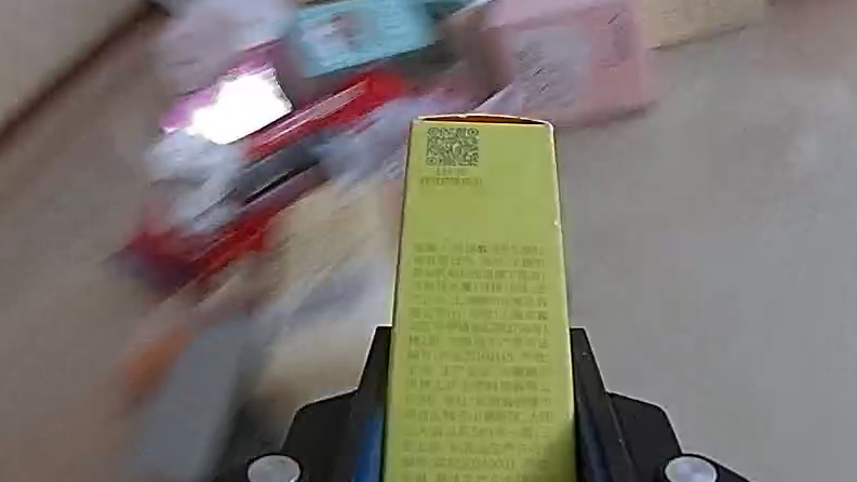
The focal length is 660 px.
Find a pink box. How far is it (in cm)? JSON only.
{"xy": [568, 43], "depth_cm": 32.7}
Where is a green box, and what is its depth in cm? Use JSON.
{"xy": [479, 478], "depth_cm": 8.9}
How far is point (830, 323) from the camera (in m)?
0.202
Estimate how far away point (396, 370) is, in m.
0.100
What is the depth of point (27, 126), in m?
2.672
